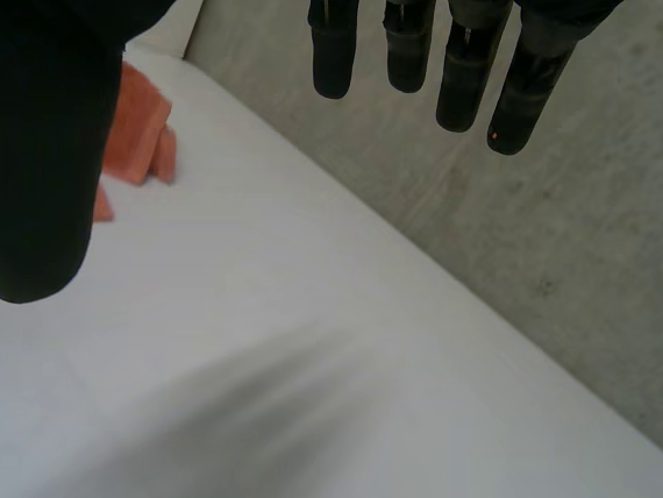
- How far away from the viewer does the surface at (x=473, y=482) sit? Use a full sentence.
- In this image, the depth of the surface at (x=473, y=482) is roughly 362 mm.
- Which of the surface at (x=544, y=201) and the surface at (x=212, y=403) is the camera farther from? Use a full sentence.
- Of the surface at (x=544, y=201) and the surface at (x=212, y=403), the one sitting further away is the surface at (x=544, y=201).
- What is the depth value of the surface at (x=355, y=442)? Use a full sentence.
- From the lens, the surface at (x=355, y=442) is about 323 mm away.
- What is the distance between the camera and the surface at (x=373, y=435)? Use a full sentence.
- In camera coordinates, the surface at (x=373, y=435) has a depth of 338 mm.
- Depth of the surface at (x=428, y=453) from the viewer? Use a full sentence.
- Seen from the camera, the surface at (x=428, y=453) lies at a depth of 358 mm.
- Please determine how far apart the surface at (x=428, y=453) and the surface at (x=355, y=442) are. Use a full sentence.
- The surface at (x=428, y=453) and the surface at (x=355, y=442) are 72 mm apart.
